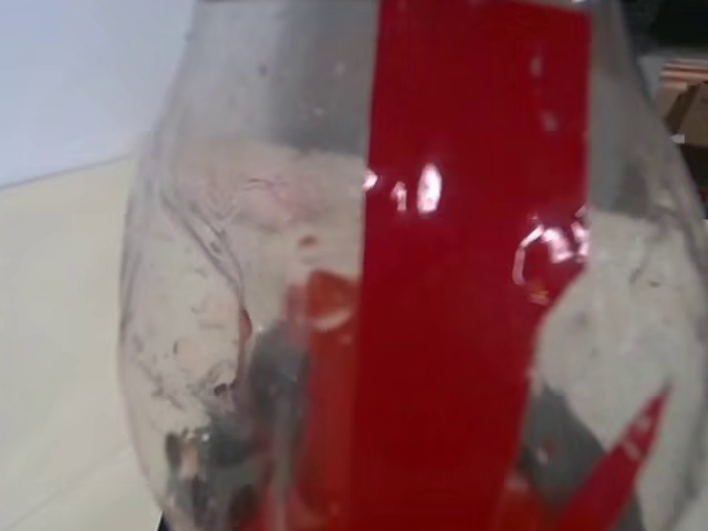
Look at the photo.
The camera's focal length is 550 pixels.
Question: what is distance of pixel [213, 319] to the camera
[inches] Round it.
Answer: About 8in

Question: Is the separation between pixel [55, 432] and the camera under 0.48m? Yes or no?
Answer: Yes

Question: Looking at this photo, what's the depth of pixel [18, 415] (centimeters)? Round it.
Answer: About 27cm

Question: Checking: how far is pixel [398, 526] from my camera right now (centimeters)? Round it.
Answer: About 6cm

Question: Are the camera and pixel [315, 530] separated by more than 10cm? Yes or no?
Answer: No

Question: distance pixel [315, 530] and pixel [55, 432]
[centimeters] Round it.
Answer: About 25cm

